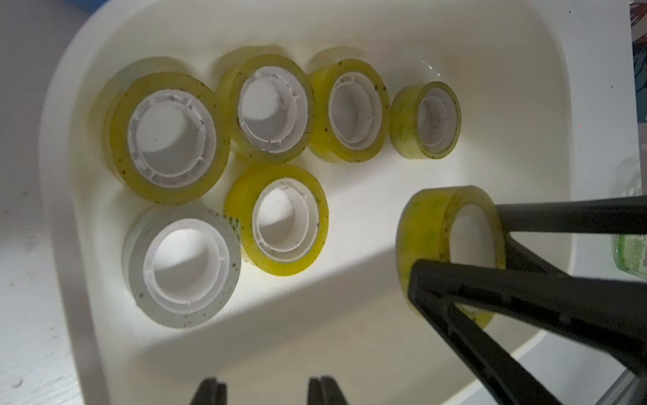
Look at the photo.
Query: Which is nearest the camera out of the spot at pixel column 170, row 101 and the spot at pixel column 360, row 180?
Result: The spot at pixel column 170, row 101.
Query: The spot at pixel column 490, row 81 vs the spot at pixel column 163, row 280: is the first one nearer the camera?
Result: No.
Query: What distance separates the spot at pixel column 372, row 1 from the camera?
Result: Roughly 142 millimetres.
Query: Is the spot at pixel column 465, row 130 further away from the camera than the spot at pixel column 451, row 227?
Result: Yes.
